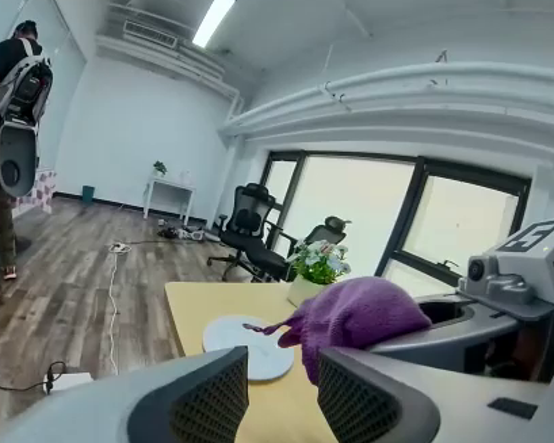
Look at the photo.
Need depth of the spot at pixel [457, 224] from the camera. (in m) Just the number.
1.32
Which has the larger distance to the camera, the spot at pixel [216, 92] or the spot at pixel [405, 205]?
spot at pixel [216, 92]
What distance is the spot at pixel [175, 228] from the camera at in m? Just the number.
3.16
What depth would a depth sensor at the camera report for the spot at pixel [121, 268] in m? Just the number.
1.61
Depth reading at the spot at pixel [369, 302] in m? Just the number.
0.11
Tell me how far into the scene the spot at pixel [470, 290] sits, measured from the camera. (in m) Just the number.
0.13
